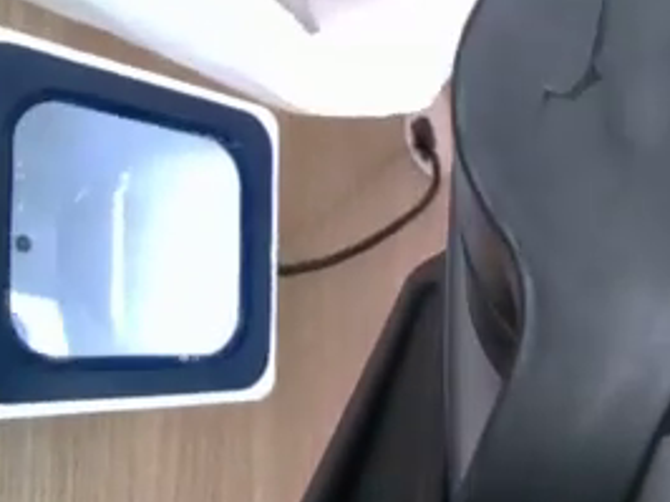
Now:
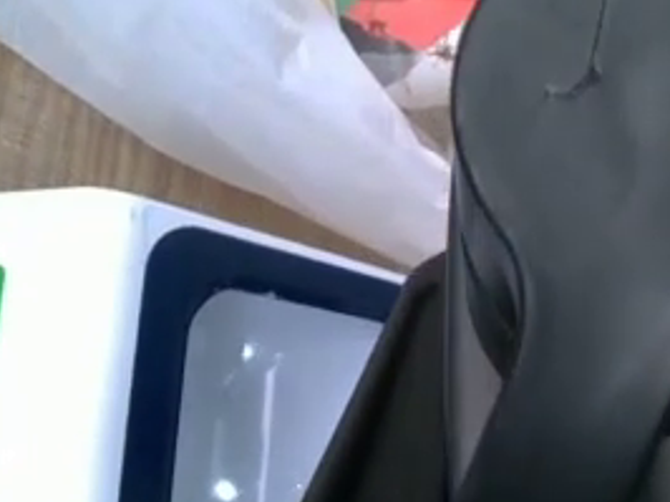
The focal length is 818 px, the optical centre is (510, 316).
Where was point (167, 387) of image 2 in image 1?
out of view
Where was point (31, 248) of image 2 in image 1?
out of view
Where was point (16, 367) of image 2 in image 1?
out of view
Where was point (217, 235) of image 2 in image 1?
[34, 51]
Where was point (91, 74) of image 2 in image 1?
out of view
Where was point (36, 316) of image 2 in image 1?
out of view
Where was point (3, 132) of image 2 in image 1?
out of view
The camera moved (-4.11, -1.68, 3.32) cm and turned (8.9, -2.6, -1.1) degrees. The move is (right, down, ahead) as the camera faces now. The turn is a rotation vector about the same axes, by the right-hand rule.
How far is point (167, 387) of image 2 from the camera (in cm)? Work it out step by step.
Same point in image 1: out of view, so can't triangulate
Estimated depth ≈ 15.8 cm
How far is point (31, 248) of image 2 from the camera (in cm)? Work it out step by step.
Same point in image 1: out of view, so can't triangulate
Estimated depth ≈ 15.9 cm
